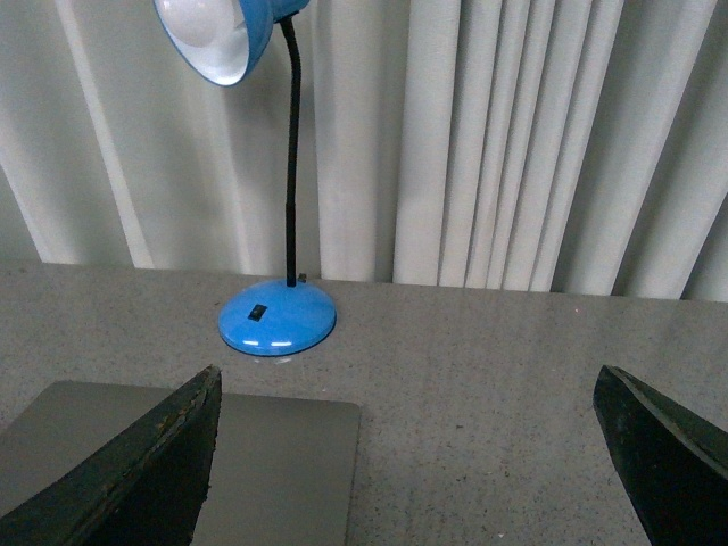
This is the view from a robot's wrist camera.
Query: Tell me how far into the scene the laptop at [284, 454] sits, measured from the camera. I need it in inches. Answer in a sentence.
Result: The laptop at [284, 454] lies at roughly 14.9 inches from the camera.
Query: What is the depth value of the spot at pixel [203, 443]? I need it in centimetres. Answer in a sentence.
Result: The spot at pixel [203, 443] lies at roughly 8.7 centimetres from the camera.
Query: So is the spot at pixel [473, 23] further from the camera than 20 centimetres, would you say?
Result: yes
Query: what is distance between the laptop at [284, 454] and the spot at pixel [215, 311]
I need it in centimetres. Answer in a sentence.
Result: The distance separating the laptop at [284, 454] and the spot at pixel [215, 311] is roughly 25.2 centimetres.
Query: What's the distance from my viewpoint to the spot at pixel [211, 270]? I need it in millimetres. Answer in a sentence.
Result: Seen from the camera, the spot at pixel [211, 270] lies at a depth of 683 millimetres.
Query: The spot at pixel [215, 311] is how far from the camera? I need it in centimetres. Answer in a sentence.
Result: The z-distance from the camera to the spot at pixel [215, 311] is 57.1 centimetres.
